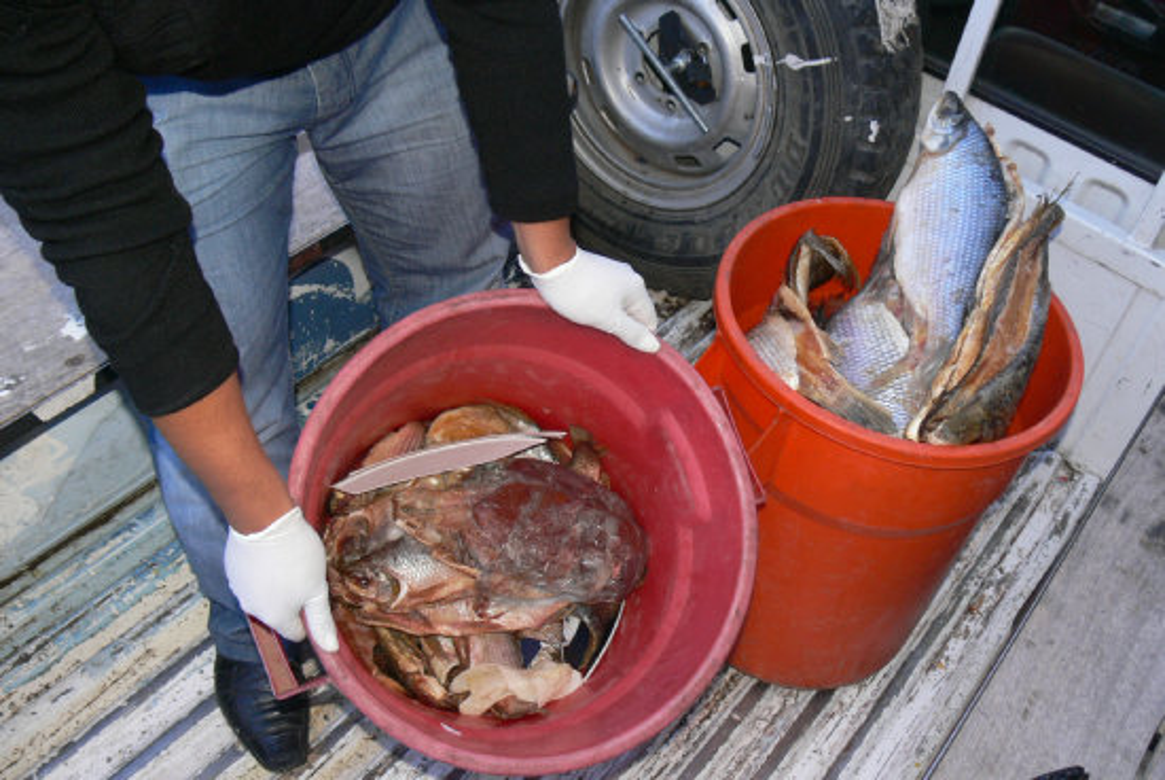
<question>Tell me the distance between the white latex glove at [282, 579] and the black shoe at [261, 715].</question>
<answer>0.44 m</answer>
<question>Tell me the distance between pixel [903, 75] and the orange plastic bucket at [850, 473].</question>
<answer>0.64 m</answer>
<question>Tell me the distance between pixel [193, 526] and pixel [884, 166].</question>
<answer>1.02 m</answer>
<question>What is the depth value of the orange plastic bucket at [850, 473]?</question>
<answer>1.55 m</answer>
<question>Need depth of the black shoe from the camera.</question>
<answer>1.80 m</answer>
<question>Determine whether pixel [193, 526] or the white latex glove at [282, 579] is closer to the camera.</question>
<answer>the white latex glove at [282, 579]</answer>
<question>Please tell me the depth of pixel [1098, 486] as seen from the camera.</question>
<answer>2.15 m</answer>
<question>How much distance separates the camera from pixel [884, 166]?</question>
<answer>1.98 m</answer>
